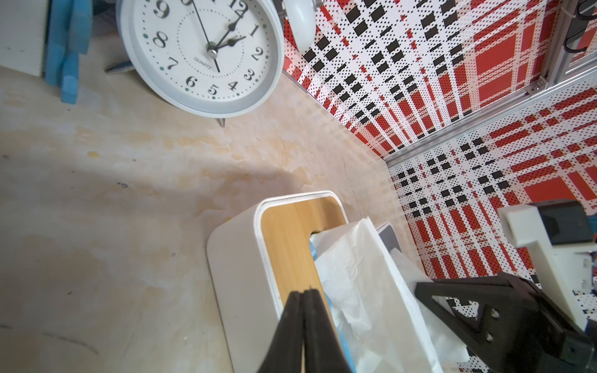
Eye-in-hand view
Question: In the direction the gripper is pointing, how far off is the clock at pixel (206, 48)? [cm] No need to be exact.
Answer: 11 centimetres

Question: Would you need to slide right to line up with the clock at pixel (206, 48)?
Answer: Nope

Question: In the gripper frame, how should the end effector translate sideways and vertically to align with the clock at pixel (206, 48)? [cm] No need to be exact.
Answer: Left: 7 centimetres, then up: 10 centimetres

